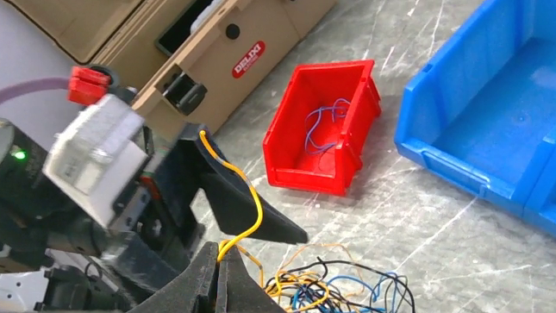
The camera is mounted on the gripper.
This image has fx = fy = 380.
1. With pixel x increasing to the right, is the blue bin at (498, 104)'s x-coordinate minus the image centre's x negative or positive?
Positive
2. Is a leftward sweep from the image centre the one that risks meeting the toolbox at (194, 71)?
Yes
